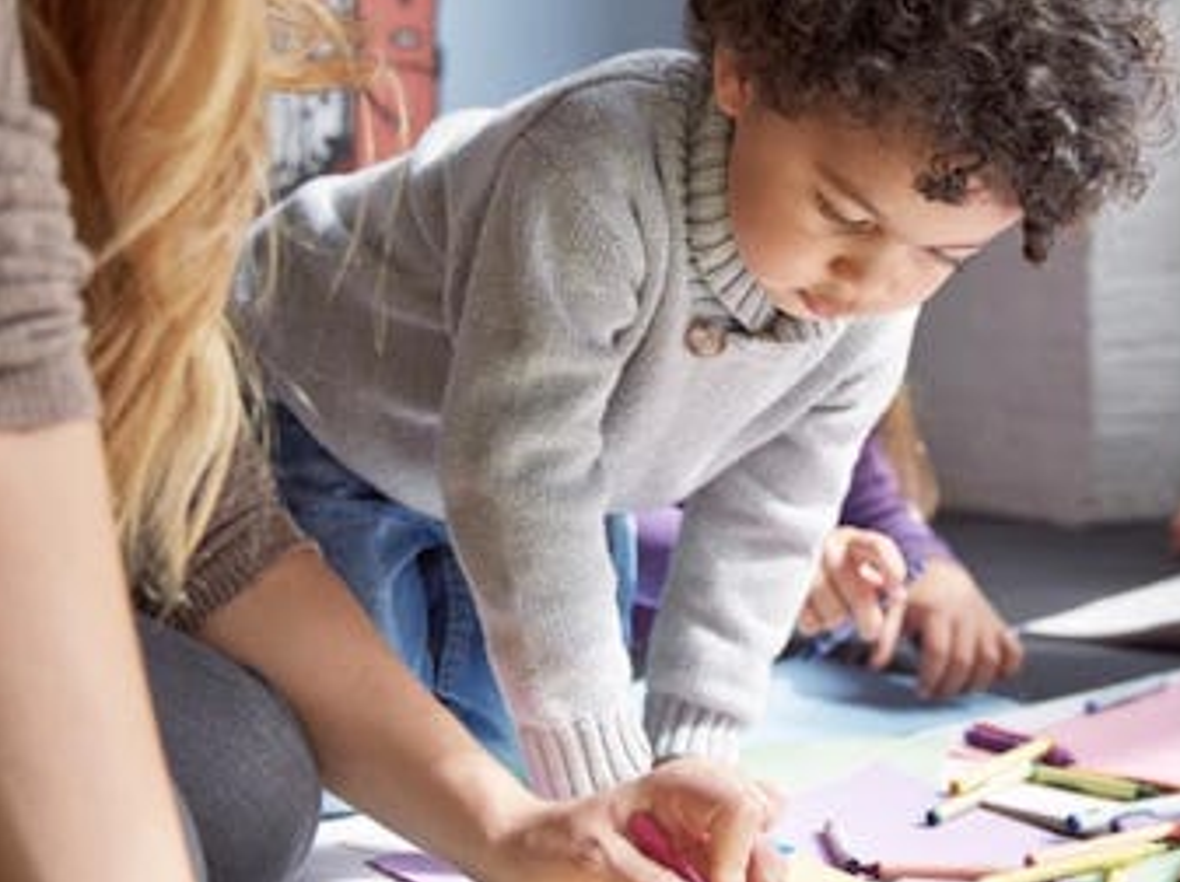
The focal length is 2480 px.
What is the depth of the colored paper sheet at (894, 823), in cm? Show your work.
Endpoints: (789, 804), (1050, 837)
Physical size ≈ 14.6 cm
Apparent size = √((1050 - 789)² + (837 - 804)²) = 263 px
Depth = focal length × physical size / apparent size = 2480 × 14.6 / 263 = 137.7 cm
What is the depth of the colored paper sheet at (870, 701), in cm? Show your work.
Endpoints: (762, 718), (1020, 704)
Physical size ≈ 18.6 cm
Apparent size = √((1020 - 762)² + (718 - 704)²) = 258 px
Depth = focal length × physical size / apparent size = 2480 × 18.6 / 258 = 178.8 cm
